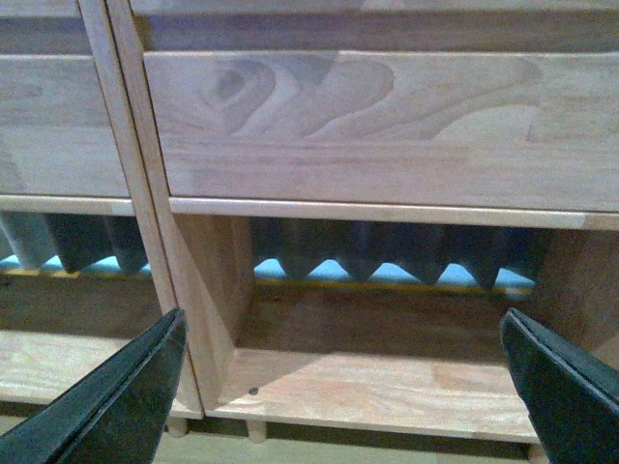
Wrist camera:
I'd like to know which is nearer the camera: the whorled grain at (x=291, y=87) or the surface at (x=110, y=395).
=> The surface at (x=110, y=395).
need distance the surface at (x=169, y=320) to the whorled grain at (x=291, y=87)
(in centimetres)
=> I'd say 26.2 centimetres.
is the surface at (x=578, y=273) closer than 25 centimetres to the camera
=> no
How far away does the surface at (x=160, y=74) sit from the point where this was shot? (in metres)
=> Estimated at 0.319 metres.
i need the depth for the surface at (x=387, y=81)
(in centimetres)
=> That's 30.2 centimetres.
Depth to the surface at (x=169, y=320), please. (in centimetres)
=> It's about 9.3 centimetres away.
